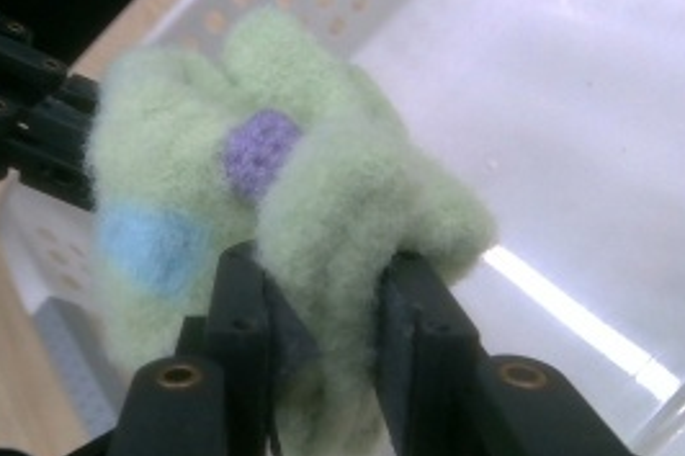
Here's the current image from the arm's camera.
Swinging the camera left or right: which one points it more away from the white perforated basket at pixel x=588, y=63?

Left

If the camera had to dodge the white perforated basket at pixel x=588, y=63, which way should it dodge, left or right?

Left

